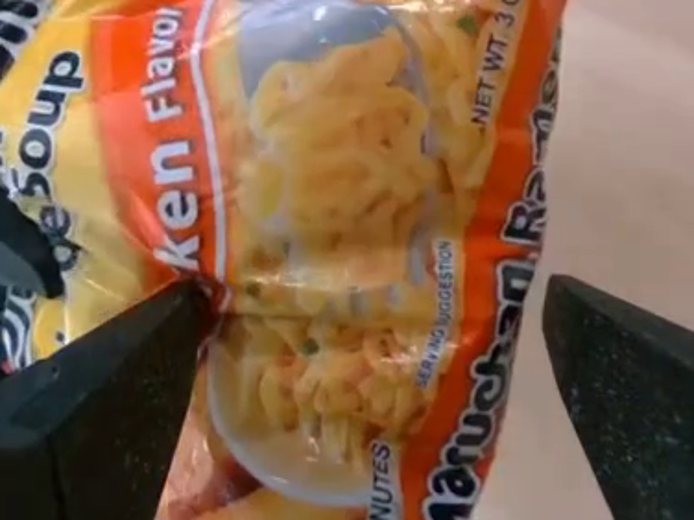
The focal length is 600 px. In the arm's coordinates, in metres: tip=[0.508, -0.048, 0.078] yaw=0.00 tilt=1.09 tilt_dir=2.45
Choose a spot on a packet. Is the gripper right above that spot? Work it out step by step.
Packet: pixel (353, 224)
Where the gripper would land: (373, 308)
Offset right in the image ~ 0.011 m (measured parallel to the ground, though from here the point appears left of the landing spot)
Offset up in the image ~ 0.012 m
Image right, in the arm's axes = (cos(yaw), sin(yaw)) = (cos(0.00), sin(0.00)) = (1.000, 0.000)
Image up, in the arm's axes = (-sin(yaw), cos(yaw)) = (0.000, 1.000)
Move = offset right * image right + offset up * image up = 0.011 * (1.000, 0.000) + 0.012 * (0.000, 1.000) = (0.011, 0.012) m
Target = tip + move = (0.508, -0.048) + (0.011, 0.012) = (0.519, -0.036) m
Length of the move = sqrt(0.011**2 + 0.012**2) = 0.016 m
Lined up (within 0.02 m)? 0.016 < 0.02, so yes
